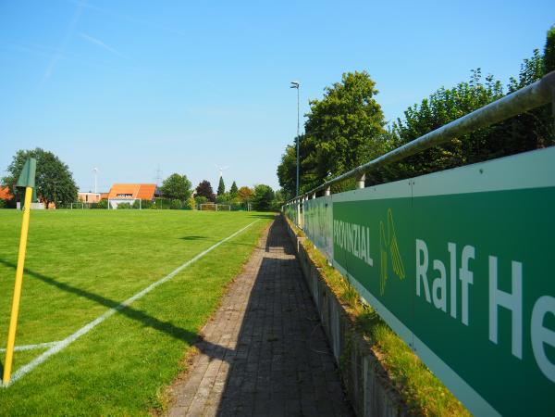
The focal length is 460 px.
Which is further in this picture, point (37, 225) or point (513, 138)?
point (37, 225)

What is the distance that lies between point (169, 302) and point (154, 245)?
10204 millimetres

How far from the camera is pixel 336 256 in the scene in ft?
18.7

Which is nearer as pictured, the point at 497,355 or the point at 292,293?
the point at 497,355

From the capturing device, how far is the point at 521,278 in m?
1.37

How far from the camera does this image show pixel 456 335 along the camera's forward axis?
187cm

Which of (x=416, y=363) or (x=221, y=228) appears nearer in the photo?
(x=416, y=363)

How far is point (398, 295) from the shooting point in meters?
2.78

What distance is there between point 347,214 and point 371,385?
2.09 meters

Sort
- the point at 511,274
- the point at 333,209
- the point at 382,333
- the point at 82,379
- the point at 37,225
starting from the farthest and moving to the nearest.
1. the point at 37,225
2. the point at 333,209
3. the point at 82,379
4. the point at 382,333
5. the point at 511,274

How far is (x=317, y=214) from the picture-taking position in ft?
26.7

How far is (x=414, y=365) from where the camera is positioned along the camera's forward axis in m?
2.79

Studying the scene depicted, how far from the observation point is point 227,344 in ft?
17.7

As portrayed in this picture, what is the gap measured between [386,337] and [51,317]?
507 centimetres

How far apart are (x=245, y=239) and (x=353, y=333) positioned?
1718cm

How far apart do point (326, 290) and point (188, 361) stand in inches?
68.9

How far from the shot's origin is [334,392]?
13.1ft

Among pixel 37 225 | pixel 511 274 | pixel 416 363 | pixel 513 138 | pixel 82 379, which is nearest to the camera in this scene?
pixel 511 274

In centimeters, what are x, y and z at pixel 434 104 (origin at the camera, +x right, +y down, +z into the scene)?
(762, -506, 2222)

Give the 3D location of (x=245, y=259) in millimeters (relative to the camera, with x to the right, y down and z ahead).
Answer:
(-937, 1480, 13422)

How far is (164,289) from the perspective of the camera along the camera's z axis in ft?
27.8

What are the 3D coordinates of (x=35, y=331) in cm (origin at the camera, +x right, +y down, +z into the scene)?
(-304, 154, 574)

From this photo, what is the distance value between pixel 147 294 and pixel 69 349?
305 centimetres
